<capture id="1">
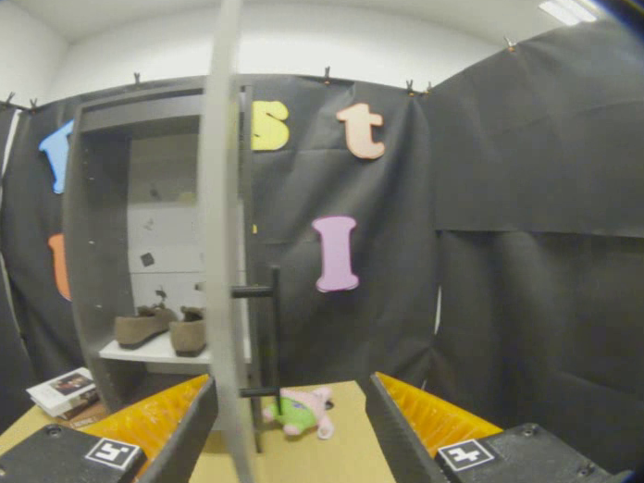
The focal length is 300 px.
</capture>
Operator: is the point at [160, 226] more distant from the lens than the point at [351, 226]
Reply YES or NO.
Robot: NO
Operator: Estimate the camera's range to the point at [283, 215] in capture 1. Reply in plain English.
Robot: The estimated depth of the point at [283, 215] in capture 1 from the camera is 44.1 inches.
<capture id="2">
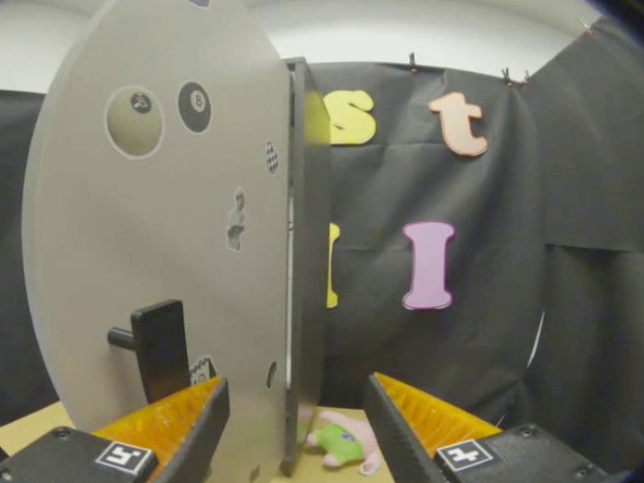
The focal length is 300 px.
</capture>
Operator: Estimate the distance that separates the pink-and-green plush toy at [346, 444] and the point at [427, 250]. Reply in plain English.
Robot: The pink-and-green plush toy at [346, 444] and the point at [427, 250] are 28.4 inches apart.
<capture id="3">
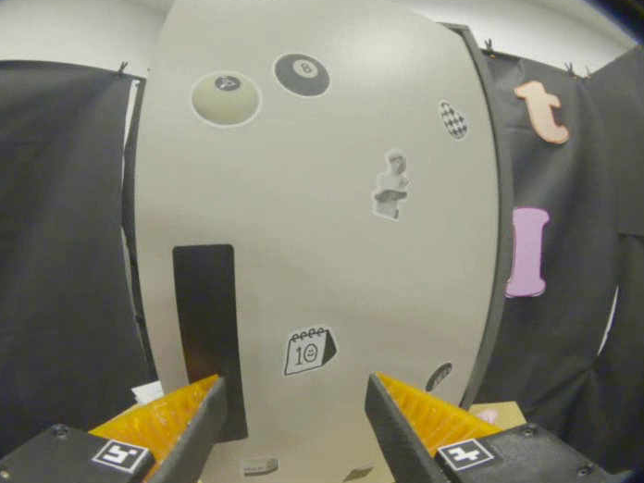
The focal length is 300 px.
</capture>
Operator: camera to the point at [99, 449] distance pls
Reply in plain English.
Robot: The camera is separated from the point at [99, 449] by 2.0 inches.
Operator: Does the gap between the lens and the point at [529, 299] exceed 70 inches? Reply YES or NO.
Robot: NO
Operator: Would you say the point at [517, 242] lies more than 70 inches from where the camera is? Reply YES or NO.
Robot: NO
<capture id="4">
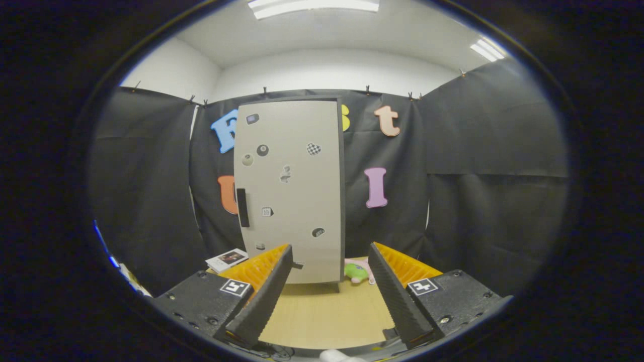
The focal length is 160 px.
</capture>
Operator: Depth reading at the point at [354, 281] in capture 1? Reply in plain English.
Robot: Seen from the camera, the point at [354, 281] in capture 1 lies at a depth of 47.4 inches.
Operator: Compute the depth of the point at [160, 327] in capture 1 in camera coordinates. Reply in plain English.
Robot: The z-distance from the camera to the point at [160, 327] in capture 1 is 27.0 inches.
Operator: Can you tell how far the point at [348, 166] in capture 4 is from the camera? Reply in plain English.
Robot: The point at [348, 166] in capture 4 sits 45.5 inches from the camera.
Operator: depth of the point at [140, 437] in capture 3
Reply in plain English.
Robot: Looking through the camera, the point at [140, 437] in capture 3 is about 2.7 inches away.
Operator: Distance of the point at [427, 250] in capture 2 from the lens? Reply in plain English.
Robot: The point at [427, 250] in capture 2 lies at roughly 38.1 inches from the camera.
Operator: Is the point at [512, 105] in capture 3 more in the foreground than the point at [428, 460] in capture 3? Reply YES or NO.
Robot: NO
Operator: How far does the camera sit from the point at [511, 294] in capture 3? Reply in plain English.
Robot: Measured from the camera, the point at [511, 294] in capture 3 is 34.2 inches away.
